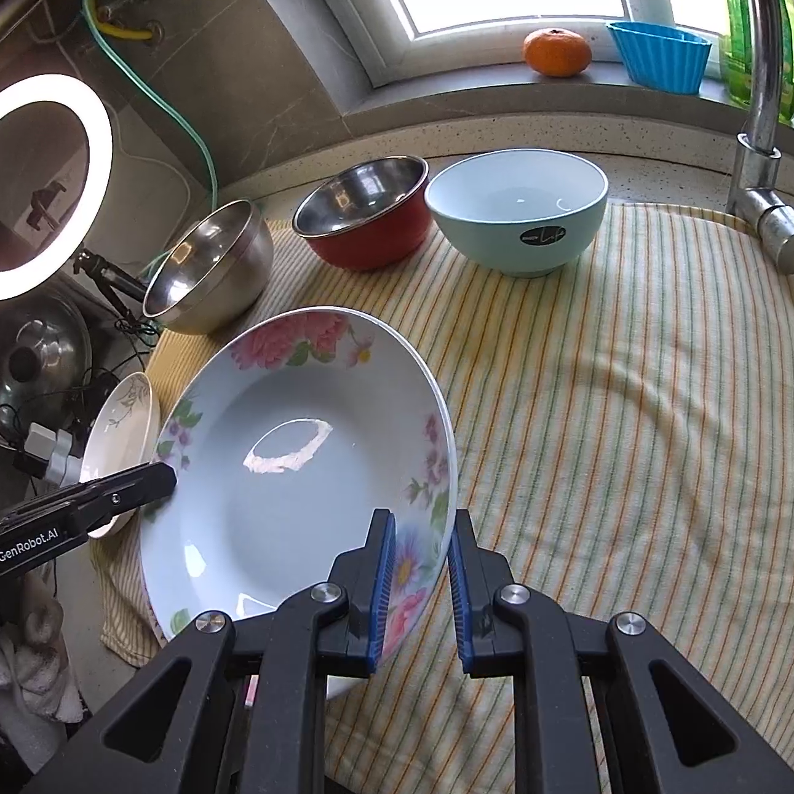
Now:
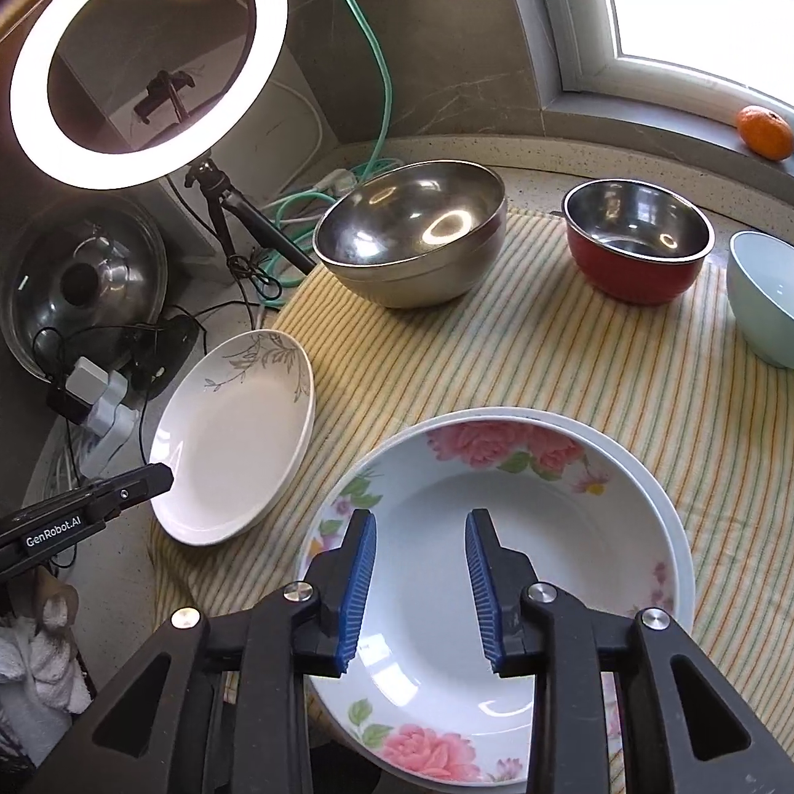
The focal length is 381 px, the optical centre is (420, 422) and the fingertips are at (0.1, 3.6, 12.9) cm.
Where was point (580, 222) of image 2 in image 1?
[307, 224]
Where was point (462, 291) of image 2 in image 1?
[248, 304]
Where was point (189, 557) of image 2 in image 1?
[110, 553]
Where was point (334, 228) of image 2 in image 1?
[159, 286]
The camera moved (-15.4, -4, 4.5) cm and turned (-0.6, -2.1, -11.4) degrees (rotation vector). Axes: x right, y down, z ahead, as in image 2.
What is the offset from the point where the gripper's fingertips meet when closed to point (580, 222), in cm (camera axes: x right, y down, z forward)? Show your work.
Same point in image 1: (307, 224)
Lens distortion: too large to triangulate
Estimated depth ≈ 22.9 cm
Right of the camera ≈ 11.5 cm
Down from the camera ≈ -14.4 cm
Offset = (right, down, depth) - fingertips = (11.5, -14.4, 22.9) - (0.1, 3.6, 12.9) = (11.4, -18.0, 10.0) cm
Between the fingers? no
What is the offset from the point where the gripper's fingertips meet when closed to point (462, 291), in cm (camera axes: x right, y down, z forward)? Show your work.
Same point in image 1: (248, 304)
Lens distortion: too large to triangulate
Estimated depth ≈ 25.4 cm
Right of the camera ≈ 2.9 cm
Down from the camera ≈ -9.2 cm
Offset = (right, down, depth) - fingertips = (2.9, -9.2, 25.4) - (0.1, 3.6, 12.9) = (2.8, -12.8, 12.5) cm
Between the fingers? no
